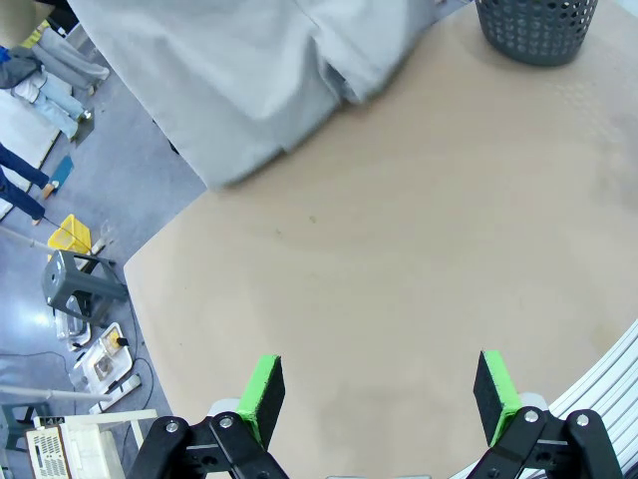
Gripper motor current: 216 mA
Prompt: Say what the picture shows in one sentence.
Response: A two-jawed gripper with green and black tips faces a tan table with a light grey garment lying on it.

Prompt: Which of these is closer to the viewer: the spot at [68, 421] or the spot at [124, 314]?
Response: spot at [68, 421]

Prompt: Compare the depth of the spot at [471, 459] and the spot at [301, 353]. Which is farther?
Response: spot at [301, 353]

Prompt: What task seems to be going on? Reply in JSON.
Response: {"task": "handling or folding a garment on a table"}

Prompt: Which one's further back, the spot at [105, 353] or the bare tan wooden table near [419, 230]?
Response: spot at [105, 353]

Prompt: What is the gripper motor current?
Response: 216 mA

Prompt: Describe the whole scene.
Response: A light grey garment lies at the far side of a tan tabletop, near a dark perforated basket, with two green and black gripper tips in the foreground. To the left, the grey floor holds a stool, a yellow basket and some white items. People's legs are partly visible in the background.

